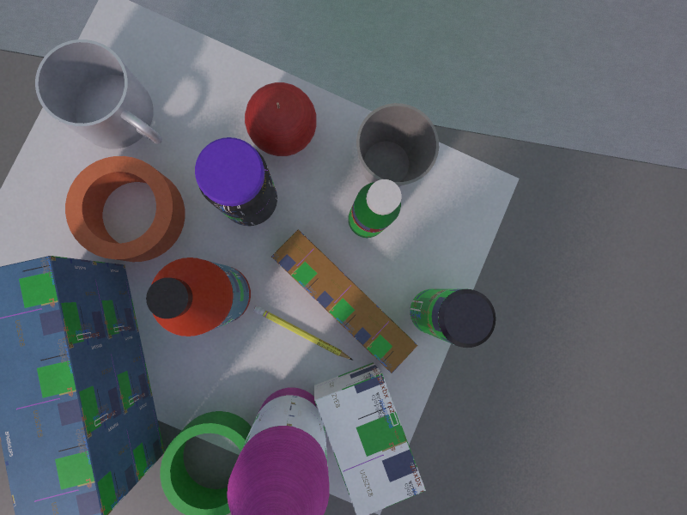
Operator: What's the depth of the box located at (344, 300) in this frame? Tell me briefly.
Robot: Somewhere near 50.9 centimetres.
Operator: What's the as-the-crow-flies distance from the box located at (344, 300) to the mug located at (93, 93)? Tell me briefly.
Robot: Somewhere around 37.6 centimetres.
Operator: Please compute the straight-line distance between the cup located at (397, 144) and point (46, 415). Tell me briefly.
Robot: ~44.0 centimetres
Operator: The cup located at (397, 144) closer than 30 centimetres to the lens? Write 1 for yes and 0 for no.
Robot: 0
Operator: Distance of point (190, 480) from the lens? Answer in a sentence.
Robot: It's roughly 51.8 centimetres from the lens.
Operator: In this picture, how far from the camera is the mug located at (93, 93)? Tell me briefly.
Robot: Approximately 54.1 centimetres.
